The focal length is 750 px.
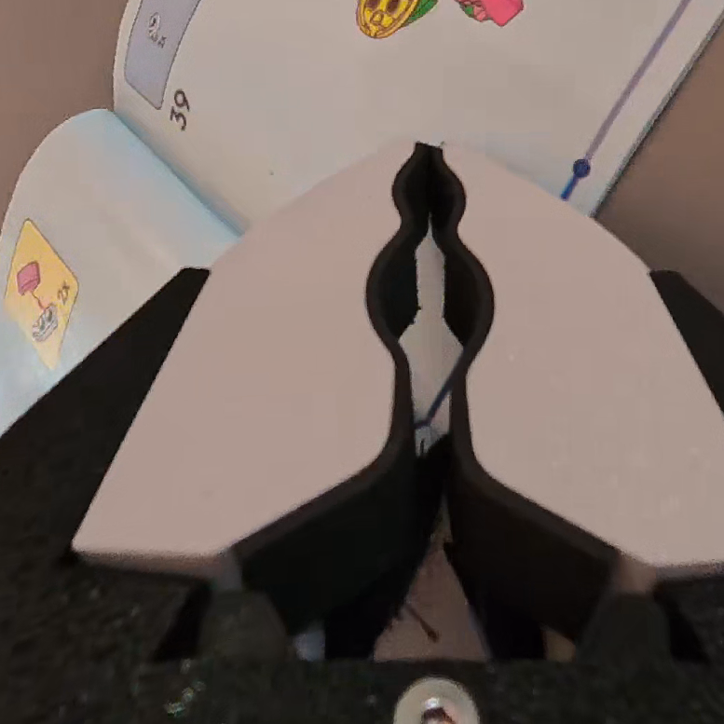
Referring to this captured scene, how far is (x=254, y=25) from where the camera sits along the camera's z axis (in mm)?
162

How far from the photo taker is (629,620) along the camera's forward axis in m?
0.063

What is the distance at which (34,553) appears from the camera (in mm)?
71

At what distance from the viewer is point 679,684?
0.056m

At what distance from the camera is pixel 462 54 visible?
0.436ft

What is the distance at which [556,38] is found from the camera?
0.122 metres

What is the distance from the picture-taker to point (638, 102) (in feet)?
0.380
